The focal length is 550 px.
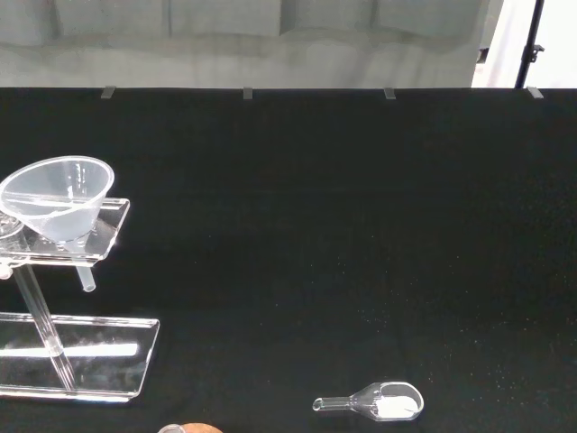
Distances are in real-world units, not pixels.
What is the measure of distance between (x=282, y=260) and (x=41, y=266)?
0.950 feet

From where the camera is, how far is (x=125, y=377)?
0.554 m

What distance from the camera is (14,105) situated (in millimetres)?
958

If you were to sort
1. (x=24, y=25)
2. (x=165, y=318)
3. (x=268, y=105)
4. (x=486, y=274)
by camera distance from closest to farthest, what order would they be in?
(x=165, y=318), (x=486, y=274), (x=268, y=105), (x=24, y=25)

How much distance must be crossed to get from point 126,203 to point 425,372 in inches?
13.40

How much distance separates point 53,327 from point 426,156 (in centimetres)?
58.8

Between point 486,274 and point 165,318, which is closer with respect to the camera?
point 165,318

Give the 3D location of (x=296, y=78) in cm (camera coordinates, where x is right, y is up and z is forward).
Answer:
(1.2, 34.4, 137.4)

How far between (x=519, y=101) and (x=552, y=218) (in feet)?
1.092

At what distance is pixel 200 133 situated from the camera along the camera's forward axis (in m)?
0.906

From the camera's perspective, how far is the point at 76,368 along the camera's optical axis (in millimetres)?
562

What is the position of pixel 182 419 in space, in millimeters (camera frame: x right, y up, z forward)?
(-102, -192, 523)

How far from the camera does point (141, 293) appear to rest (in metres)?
0.640

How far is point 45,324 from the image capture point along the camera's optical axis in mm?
534

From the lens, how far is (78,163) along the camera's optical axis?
45.8 centimetres

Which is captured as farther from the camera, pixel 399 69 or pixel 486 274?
pixel 399 69

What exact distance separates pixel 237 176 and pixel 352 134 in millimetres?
217

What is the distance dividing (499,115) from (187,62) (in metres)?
0.726

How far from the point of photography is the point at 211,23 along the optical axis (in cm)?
124.4

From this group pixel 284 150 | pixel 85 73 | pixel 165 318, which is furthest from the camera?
pixel 85 73

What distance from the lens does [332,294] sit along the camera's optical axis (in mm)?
646

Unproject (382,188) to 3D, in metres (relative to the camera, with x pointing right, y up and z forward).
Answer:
(0.134, 0.042, 0.806)

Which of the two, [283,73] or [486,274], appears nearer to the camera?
[486,274]
